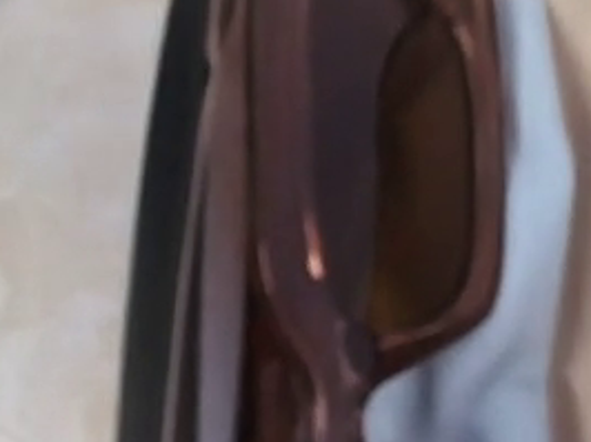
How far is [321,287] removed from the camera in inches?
5.71

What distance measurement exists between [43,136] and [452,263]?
0.256 feet

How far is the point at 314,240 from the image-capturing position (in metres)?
0.146

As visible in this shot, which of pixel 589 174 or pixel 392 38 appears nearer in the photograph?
pixel 392 38

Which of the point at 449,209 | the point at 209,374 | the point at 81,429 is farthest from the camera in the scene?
the point at 81,429

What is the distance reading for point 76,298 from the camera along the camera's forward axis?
0.192 m

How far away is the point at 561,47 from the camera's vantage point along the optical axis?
0.193 metres

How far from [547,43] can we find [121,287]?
0.083m

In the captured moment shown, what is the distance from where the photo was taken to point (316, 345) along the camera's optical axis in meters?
0.143

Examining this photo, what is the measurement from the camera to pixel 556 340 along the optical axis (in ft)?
0.595

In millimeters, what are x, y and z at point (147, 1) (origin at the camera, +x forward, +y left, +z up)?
(202, 26, 39)

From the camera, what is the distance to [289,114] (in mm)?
147

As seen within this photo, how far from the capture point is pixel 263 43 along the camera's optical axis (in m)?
0.146

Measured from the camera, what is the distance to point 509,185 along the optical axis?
17.2 centimetres

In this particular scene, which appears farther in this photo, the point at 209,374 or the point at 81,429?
the point at 81,429

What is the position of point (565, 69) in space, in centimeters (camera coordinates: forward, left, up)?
(19.2, -4.6, 2.6)

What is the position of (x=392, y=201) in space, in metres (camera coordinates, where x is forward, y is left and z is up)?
(0.167, -0.014, 0.003)

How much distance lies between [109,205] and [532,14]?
7.9cm

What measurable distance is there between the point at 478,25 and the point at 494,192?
1.05 inches

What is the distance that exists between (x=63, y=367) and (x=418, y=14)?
0.271ft

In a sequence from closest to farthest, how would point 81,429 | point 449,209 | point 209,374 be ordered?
point 209,374
point 449,209
point 81,429

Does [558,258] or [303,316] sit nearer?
[303,316]
